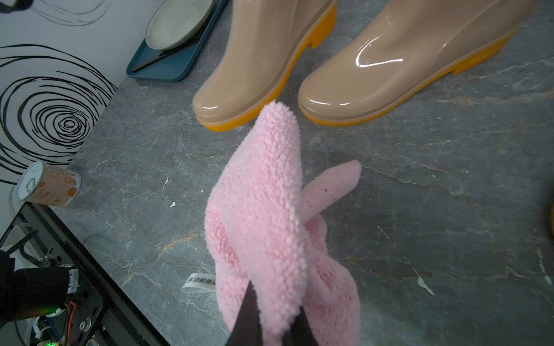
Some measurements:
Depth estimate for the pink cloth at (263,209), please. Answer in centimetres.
7.3
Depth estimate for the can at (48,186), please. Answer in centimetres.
37.4
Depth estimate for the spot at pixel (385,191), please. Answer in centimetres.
21.4
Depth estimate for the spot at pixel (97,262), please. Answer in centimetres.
32.7
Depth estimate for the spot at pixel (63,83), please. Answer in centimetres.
47.0
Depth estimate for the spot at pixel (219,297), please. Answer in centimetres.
9.2
